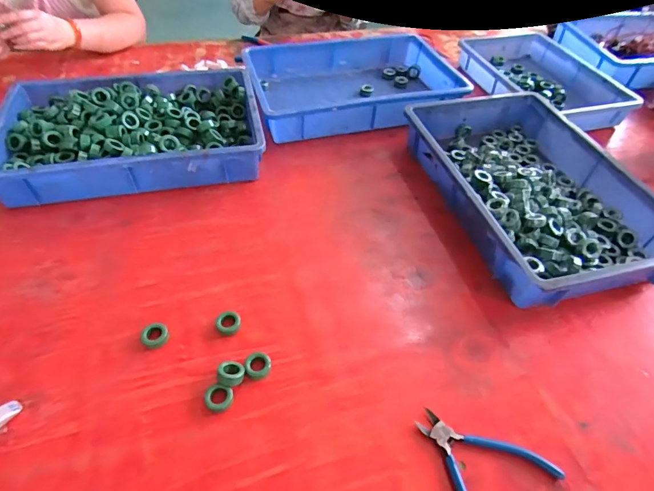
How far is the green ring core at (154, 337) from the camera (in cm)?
50.4
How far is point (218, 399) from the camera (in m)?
0.449
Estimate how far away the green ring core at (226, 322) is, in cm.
51.9
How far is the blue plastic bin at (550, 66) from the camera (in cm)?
95.4
